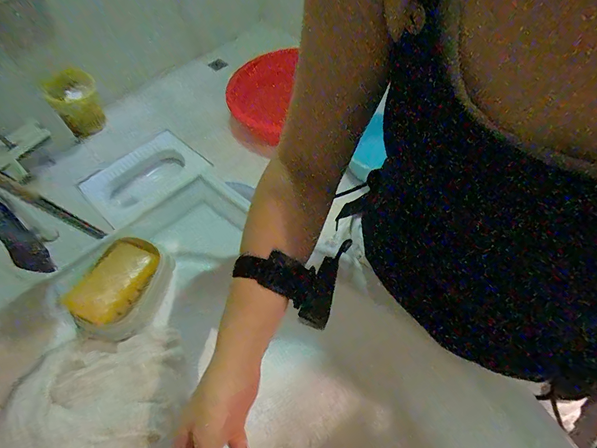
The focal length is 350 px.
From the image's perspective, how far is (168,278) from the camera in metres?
0.460

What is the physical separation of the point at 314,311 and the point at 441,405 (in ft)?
0.784

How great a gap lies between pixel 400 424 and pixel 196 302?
1.009 ft

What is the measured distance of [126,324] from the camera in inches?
16.44

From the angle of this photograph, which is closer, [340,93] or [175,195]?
[340,93]

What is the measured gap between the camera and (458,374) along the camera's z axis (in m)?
0.455

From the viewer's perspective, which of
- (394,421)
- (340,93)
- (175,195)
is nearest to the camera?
(340,93)

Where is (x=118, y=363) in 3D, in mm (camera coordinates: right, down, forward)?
(-201, 156, 387)

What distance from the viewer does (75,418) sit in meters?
0.338

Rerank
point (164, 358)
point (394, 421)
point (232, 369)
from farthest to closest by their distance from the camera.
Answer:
point (394, 421)
point (164, 358)
point (232, 369)

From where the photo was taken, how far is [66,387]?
1.181 feet

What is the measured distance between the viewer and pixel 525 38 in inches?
12.61

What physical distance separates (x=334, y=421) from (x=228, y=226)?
0.302m

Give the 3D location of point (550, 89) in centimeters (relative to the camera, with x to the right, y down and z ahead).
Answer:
(24.2, -12.9, 33.4)

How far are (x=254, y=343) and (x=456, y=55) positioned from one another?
0.343 metres

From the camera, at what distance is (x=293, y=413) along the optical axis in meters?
0.448

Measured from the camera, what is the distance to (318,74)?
0.941ft

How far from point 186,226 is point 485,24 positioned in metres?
0.421

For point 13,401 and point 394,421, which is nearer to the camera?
point 13,401

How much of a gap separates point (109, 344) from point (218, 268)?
15.6 centimetres

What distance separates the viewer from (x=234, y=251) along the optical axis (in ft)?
1.652

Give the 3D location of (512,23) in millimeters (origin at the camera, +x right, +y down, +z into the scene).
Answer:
(196, -183, 319)

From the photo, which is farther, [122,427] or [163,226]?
[163,226]
